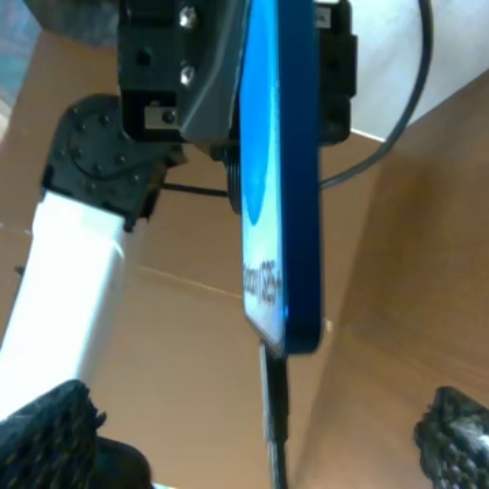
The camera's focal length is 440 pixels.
Q: Is the phone at [281, 201] at a distance of less than 110 mm from the tips of the gripper fingers? Return a boolean.
A: True
